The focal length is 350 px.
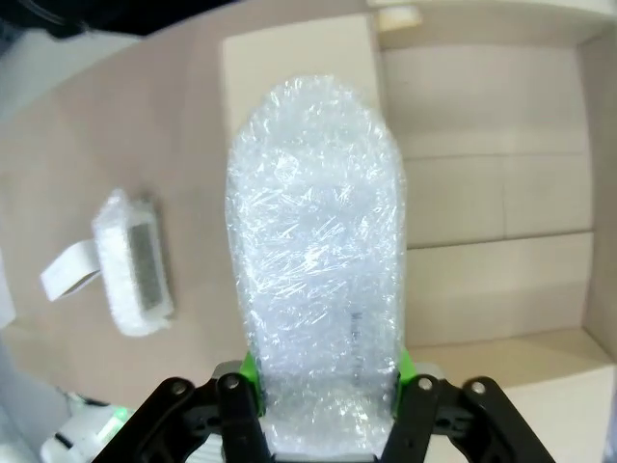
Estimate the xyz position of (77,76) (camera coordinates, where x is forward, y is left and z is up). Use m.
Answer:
(0.427, 0.368, 0.258)

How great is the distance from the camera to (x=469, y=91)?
321 mm

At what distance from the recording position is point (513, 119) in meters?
0.32

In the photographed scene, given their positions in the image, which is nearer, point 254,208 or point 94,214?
point 254,208

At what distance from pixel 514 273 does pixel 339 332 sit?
335mm

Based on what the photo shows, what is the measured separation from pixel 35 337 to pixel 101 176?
0.47m

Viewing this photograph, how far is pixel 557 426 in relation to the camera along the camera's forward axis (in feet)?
0.87

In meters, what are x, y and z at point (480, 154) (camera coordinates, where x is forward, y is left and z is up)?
(0.333, -0.182, 0.089)

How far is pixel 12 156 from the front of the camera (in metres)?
0.50

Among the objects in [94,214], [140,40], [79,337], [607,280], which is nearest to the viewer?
[607,280]

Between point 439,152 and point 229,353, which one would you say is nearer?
point 439,152

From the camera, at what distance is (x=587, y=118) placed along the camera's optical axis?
29.0 centimetres

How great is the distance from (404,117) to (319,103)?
284 millimetres

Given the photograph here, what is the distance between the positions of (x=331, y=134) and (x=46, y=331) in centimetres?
77.2

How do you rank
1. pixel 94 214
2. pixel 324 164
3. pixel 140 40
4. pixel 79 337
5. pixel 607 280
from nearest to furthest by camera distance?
pixel 324 164
pixel 607 280
pixel 140 40
pixel 94 214
pixel 79 337

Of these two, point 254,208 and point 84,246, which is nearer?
point 254,208

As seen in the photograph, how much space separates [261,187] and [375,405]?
79 mm

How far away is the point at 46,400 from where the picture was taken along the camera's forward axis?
6.769ft

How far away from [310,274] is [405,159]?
11.48 inches

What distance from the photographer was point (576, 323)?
1.118 ft

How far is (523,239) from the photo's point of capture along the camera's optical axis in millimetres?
339

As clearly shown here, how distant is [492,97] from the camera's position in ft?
1.04

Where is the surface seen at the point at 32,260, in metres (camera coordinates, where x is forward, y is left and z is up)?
(0.537, 0.547, -0.043)
